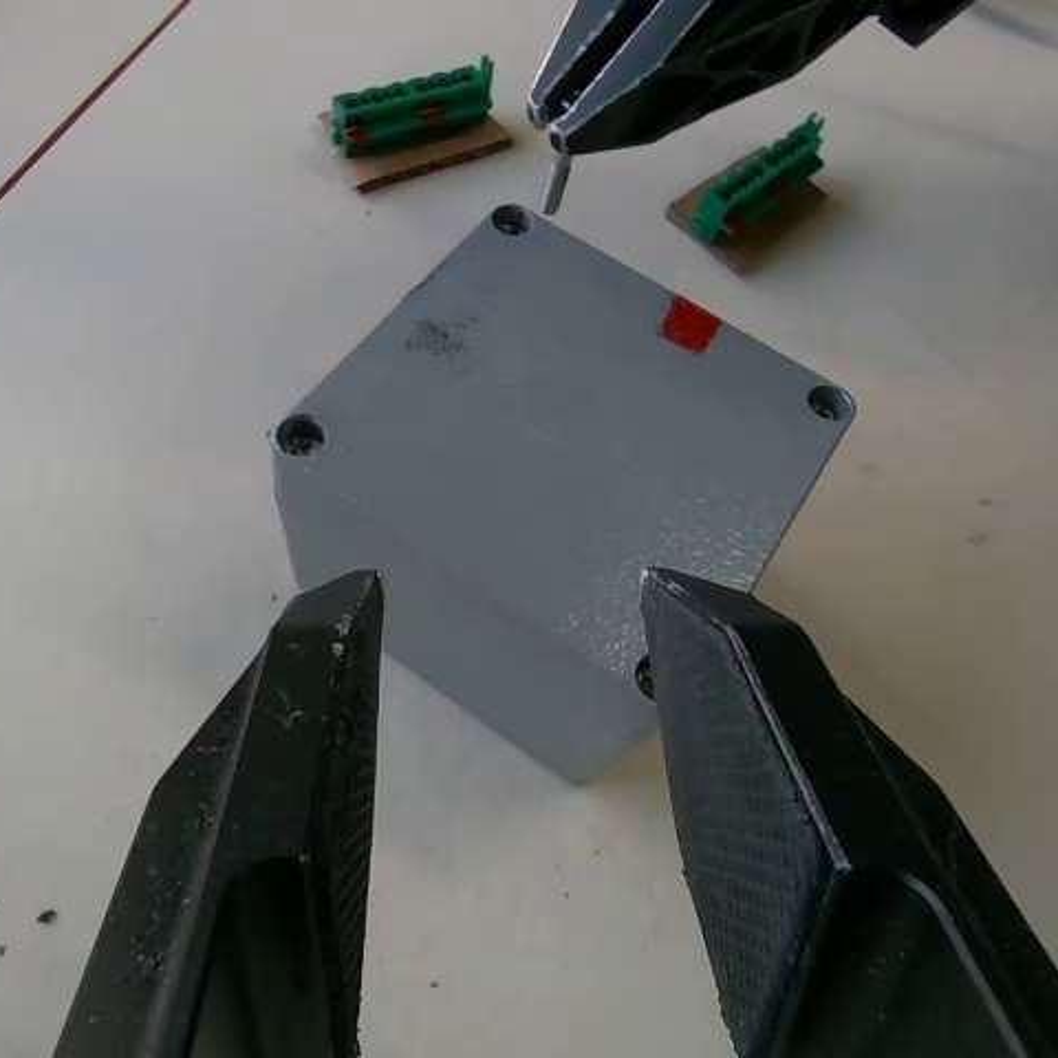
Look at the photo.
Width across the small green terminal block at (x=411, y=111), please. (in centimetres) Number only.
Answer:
1.5
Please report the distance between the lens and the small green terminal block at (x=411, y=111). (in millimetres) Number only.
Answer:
230
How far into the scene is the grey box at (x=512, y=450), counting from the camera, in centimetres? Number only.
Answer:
13.6
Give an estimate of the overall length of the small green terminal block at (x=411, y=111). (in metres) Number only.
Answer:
0.045
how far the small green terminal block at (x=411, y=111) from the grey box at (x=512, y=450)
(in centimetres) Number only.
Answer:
13.8
